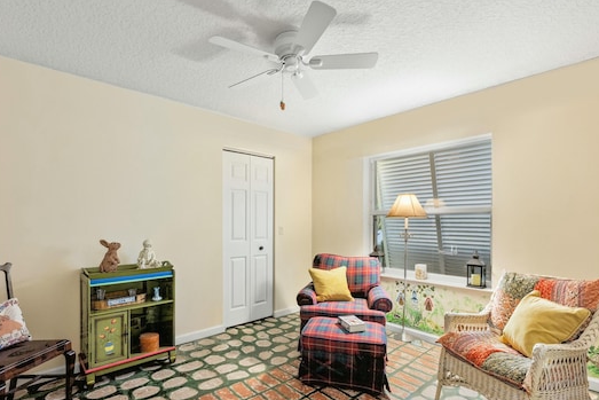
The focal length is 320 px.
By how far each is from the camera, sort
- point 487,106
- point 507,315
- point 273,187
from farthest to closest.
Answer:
1. point 273,187
2. point 487,106
3. point 507,315

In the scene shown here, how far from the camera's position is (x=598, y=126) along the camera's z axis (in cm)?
263

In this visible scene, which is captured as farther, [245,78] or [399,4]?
[245,78]

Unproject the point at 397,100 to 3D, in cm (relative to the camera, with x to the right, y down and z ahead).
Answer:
(100, -103, 341)

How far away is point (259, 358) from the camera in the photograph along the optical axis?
9.67 feet

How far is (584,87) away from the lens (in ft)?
8.82

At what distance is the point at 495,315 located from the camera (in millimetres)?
2460

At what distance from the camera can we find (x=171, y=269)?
283 cm

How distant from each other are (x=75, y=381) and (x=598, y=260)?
162 inches

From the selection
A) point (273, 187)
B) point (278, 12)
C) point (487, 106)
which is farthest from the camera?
point (273, 187)

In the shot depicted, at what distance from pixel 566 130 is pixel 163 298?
12.2 ft

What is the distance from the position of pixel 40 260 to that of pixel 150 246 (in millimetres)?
830

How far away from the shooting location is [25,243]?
2.35 m

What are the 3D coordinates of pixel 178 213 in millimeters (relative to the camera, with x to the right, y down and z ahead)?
(-1282, 147, 3260)

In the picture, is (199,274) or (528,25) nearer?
(528,25)

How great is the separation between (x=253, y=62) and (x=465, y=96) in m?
2.16

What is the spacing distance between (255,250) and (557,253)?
2955mm

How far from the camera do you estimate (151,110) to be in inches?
122

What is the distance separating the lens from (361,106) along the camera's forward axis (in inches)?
140

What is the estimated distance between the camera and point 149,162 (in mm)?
3058

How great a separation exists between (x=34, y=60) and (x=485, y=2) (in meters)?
3.13

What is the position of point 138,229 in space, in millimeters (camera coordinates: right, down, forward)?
(-1561, 289, 2960)

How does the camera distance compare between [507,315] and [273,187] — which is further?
[273,187]
